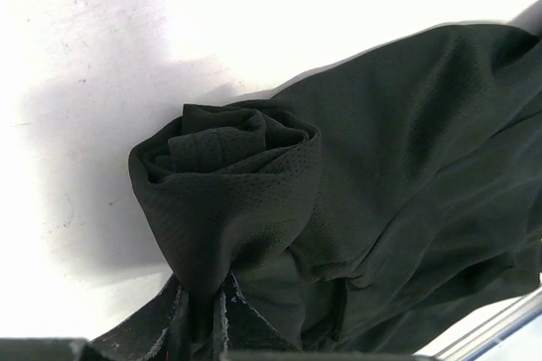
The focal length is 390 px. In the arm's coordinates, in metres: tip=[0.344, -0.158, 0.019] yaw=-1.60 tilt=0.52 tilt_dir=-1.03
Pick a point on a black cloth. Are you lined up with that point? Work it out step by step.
Black cloth: pixel (366, 200)
Spot straight below the gripper: (195, 256)
Offset right in the picture ≈ 0.080 m
Offset up in the picture ≈ 0.010 m
Picture right, in the arm's axes = (cos(yaw), sin(yaw)) = (cos(-1.60), sin(-1.60)) = (-0.029, -1.000)
Picture up, in the arm's axes = (-sin(yaw), cos(yaw)) = (1.000, -0.029)
Move = offset right × picture right + offset up × picture up = 0.080 × (-0.029, -1.000) + 0.010 × (1.000, -0.029) = (0.008, -0.080) m
New position = tip + move = (0.344, -0.158) + (0.008, -0.080) = (0.352, -0.238) m
Distance to move = √(0.008² + (-0.080)²) = 0.080 m
Lined up (within 0.02 m)? 0.080 ≥ 0.02, so no
